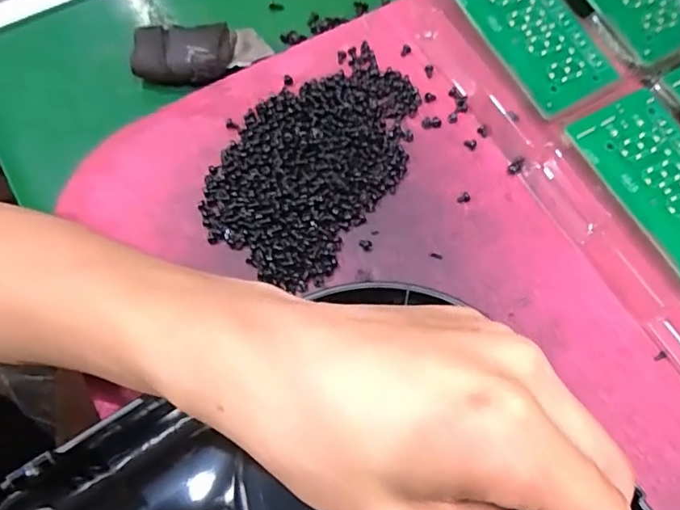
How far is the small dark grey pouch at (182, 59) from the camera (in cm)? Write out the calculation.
Edge pixels: (130, 57), (234, 53)
Actual span: about 5.7 cm
Span in pixels = sqrt((234 - 130)^2 + (57 - 53)^2) = 104 px
Focal length: about 550 px
Depth = focal length * actual span / span in pixels = 550 * 5.7 / 104 = 30.1 cm
